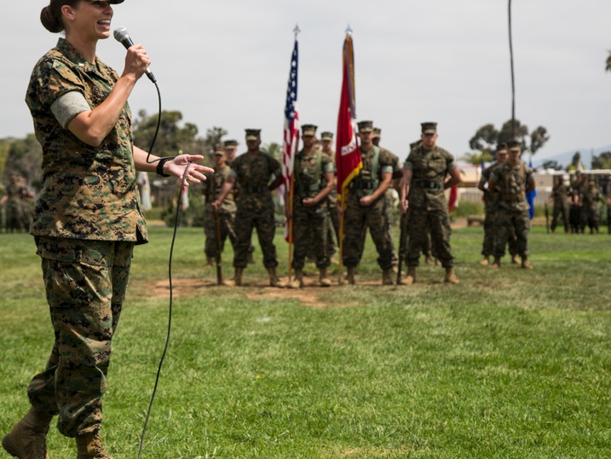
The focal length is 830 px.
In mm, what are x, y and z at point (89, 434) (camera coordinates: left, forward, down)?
(1051, 3990, 995)

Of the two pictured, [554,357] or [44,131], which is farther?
[554,357]

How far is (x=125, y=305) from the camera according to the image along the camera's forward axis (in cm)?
1080

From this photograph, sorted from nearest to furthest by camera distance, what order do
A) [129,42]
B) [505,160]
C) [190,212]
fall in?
[129,42]
[505,160]
[190,212]

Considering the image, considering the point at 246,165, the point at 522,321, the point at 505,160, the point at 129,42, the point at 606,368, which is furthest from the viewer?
the point at 505,160

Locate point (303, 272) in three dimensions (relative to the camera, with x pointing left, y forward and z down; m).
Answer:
(0.03, 15.29, 0.80)

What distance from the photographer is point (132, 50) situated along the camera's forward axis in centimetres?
368

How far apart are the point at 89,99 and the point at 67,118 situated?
25 cm

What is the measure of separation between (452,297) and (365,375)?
4903 mm

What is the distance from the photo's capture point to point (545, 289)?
1189 centimetres

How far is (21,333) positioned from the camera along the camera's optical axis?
8.66 m

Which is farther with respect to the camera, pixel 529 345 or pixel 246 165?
pixel 246 165

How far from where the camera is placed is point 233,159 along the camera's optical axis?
1365 centimetres

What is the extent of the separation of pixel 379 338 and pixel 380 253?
17.8ft

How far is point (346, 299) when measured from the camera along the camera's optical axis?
11018 millimetres

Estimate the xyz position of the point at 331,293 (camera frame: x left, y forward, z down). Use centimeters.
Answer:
(-36, 1174, 91)

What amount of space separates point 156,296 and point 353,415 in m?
7.19

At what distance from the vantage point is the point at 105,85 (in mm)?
3988

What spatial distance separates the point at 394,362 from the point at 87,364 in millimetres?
3415

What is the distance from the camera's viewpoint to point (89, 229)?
3.80 meters

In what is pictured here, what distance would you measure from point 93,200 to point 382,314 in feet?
19.3

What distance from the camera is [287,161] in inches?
507
